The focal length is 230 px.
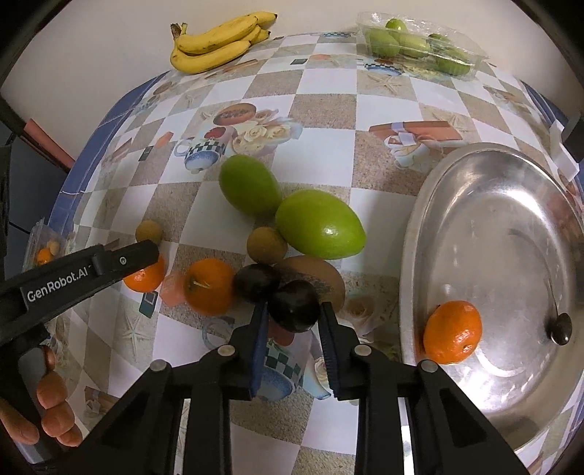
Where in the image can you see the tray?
(511,175)

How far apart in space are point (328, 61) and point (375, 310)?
1.002ft

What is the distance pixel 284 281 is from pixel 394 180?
0.109m

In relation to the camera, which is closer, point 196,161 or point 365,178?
point 365,178

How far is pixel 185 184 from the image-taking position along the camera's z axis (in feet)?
0.637

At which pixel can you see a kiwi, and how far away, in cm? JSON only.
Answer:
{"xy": [314, 272], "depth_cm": 14.3}

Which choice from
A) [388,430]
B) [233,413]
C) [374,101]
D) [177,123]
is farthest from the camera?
[177,123]

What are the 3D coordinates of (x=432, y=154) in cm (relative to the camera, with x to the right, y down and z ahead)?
(11.9, -8.1, 14.7)

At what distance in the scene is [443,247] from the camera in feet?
0.403

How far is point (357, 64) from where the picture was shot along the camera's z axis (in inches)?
8.06

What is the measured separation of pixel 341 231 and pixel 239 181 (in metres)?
0.074

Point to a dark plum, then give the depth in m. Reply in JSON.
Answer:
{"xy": [293, 305], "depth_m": 0.115}

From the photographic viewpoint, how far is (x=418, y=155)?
0.492 feet

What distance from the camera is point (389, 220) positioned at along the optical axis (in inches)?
5.57

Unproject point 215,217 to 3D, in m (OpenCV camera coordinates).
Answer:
(-0.061, -0.027, 0.173)

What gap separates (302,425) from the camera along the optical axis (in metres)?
0.112

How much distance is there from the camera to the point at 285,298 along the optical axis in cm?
11.7

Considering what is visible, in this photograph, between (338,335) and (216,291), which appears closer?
(338,335)

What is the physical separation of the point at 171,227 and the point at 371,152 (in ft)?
0.607

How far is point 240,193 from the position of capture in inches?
5.55
